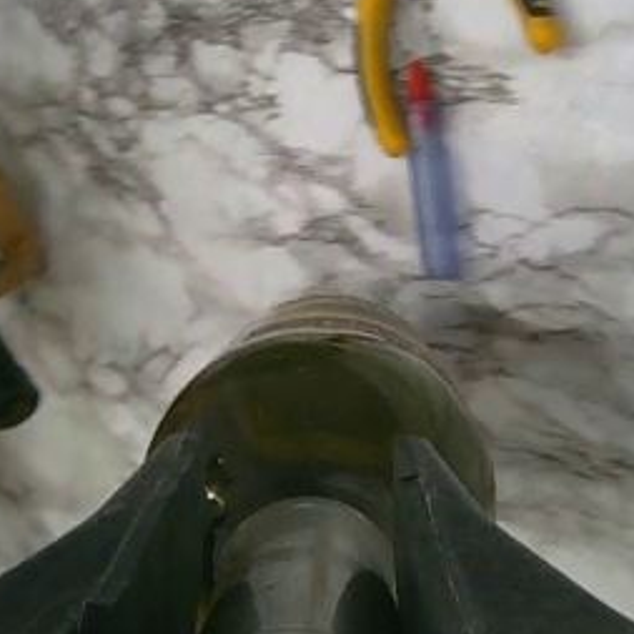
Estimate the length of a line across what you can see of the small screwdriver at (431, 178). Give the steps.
Real size ~ 8.7 cm
Edge pixels: (416, 60), (444, 279)
Size in the image = sqrt((444 - 416)**2 + (279 - 60)**2) = 221 px
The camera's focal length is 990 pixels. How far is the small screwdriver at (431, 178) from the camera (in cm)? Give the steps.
Distance = focal length * real size / size in the image = 990 * 8.7 / 221 = 39.0 cm
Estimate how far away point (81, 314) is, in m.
0.548
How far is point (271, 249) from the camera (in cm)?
45.3
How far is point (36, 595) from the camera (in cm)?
8.6
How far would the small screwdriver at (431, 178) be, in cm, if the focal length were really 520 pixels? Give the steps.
Distance = focal length * real size / size in the image = 520 * 8.7 / 221 = 20.5 cm
